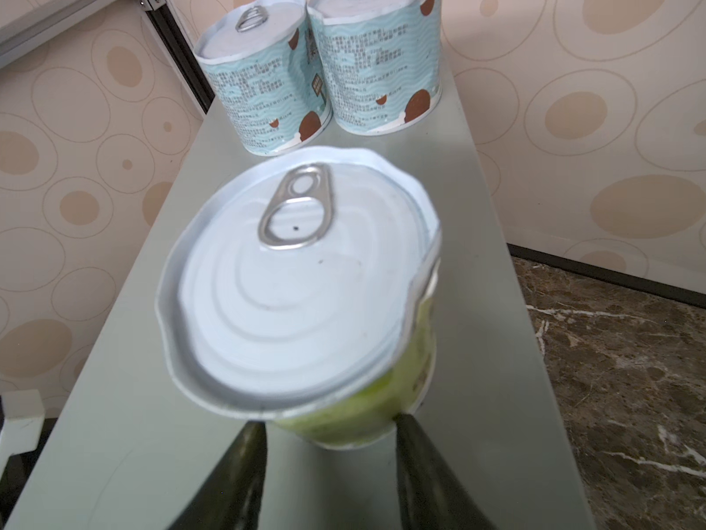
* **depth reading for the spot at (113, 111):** 50 centimeters
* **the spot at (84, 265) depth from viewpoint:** 53 centimeters
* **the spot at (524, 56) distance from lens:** 35 centimeters
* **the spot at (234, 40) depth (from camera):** 18 centimeters
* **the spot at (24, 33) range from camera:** 38 centimeters
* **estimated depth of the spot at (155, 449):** 12 centimeters
